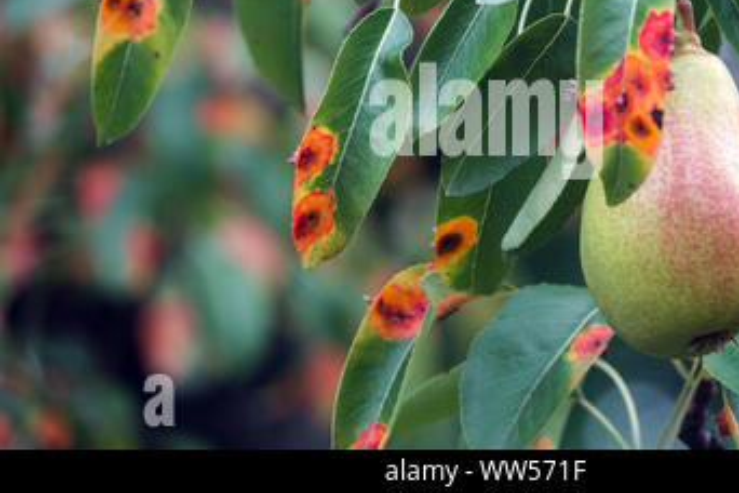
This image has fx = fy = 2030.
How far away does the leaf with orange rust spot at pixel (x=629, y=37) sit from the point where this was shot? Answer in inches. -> Roughly 23 inches from the viewpoint.
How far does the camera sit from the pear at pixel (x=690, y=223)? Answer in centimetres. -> 62 centimetres, roughly.
